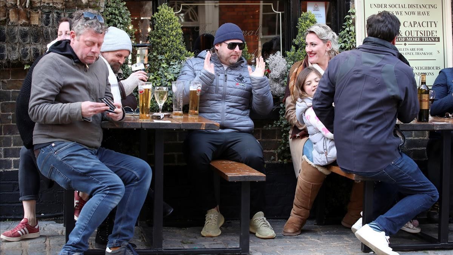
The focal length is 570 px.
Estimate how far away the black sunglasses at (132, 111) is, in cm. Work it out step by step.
Opposite edges: (123, 109), (139, 110)
True size ~ 12.5 cm
Apparent size = sqrt((139 - 123)**2 + (110 - 109)**2) = 16 px
Distance from the camera = focal length * true size / apparent size = 570 * 12.5 / 16 = 445.3 cm
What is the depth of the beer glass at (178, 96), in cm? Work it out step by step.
Opposite edges: (177, 81), (177, 117)
True size ~ 26.5 cm
Apparent size = 117 - 81 = 36 px
Distance from the camera = focal length * true size / apparent size = 570 * 26.5 / 36 = 419.6 cm
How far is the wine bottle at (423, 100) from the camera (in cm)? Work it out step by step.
Opposite edges: (424, 72), (423, 122)
True size ~ 38.0 cm
Apparent size = sqrt((424 - 423)**2 + (122 - 72)**2) = 50 px
Distance from the camera = focal length * true size / apparent size = 570 * 38.0 / 50 = 433.2 cm
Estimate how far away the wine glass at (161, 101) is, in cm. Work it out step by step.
Opposite edges: (161, 86), (160, 113)
True size ~ 19.1 cm
Apparent size = sqrt((161 - 160)**2 + (113 - 86)**2) = 27 px
Distance from the camera = focal length * true size / apparent size = 570 * 19.1 / 27 = 403.2 cm
